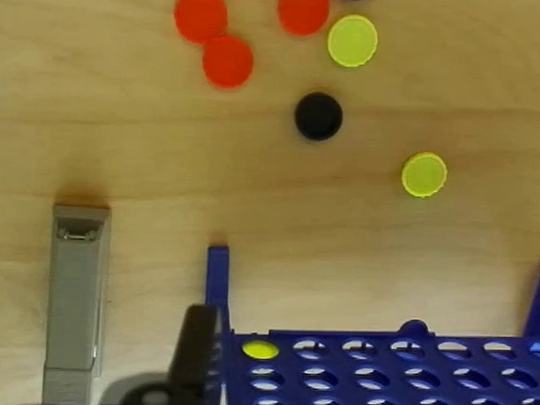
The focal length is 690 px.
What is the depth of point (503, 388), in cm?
44.1
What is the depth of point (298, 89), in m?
0.454
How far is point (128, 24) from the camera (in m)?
0.422
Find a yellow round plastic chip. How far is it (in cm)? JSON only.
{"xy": [353, 38], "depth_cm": 44.0}
